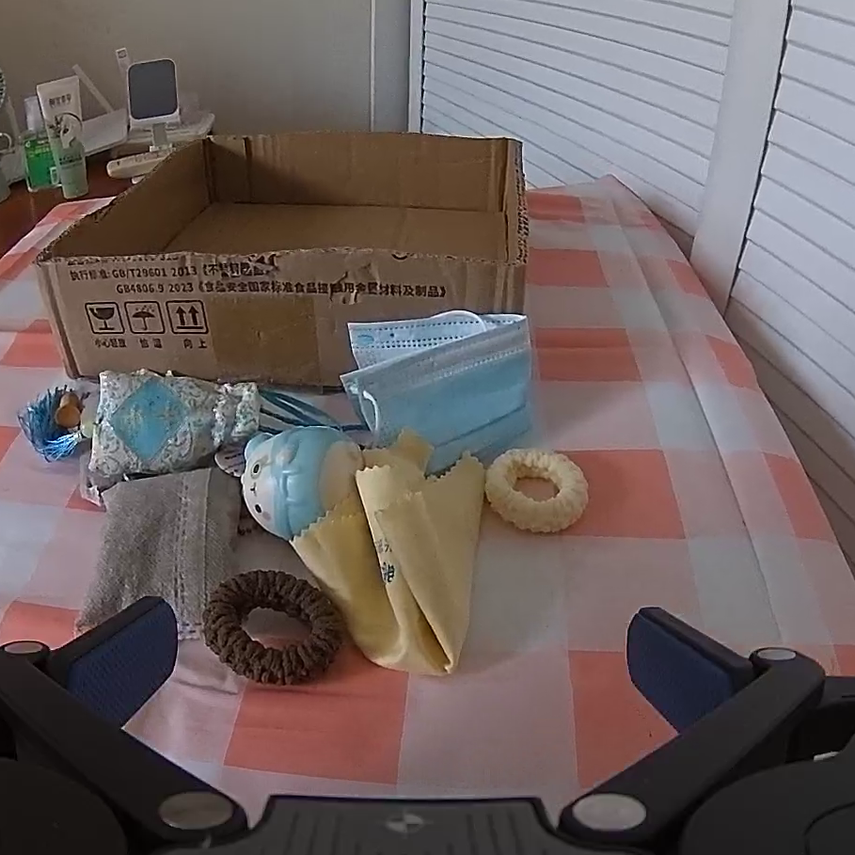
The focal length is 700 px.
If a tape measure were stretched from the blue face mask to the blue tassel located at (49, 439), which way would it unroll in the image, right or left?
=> Left
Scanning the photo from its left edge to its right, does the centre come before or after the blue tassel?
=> After
